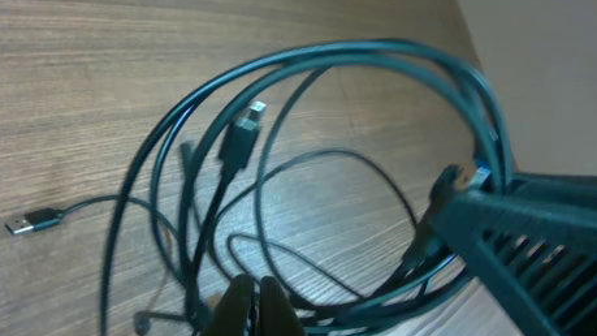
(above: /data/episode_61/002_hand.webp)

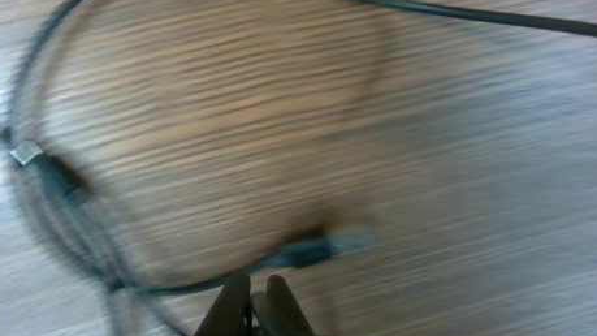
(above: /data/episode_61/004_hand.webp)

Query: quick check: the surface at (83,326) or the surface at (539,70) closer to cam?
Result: surface at (83,326)
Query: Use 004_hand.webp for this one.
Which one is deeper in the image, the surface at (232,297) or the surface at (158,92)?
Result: surface at (158,92)
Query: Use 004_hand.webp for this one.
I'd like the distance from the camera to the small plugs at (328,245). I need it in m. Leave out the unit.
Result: 0.161
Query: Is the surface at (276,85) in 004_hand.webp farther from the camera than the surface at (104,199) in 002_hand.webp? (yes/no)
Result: No.
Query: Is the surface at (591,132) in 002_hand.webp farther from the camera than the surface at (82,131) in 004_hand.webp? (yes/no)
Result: Yes.
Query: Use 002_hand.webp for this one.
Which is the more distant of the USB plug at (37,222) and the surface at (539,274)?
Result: USB plug at (37,222)
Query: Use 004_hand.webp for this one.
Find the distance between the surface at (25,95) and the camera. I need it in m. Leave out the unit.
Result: 0.134
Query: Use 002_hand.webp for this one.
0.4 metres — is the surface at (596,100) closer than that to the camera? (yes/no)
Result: No.
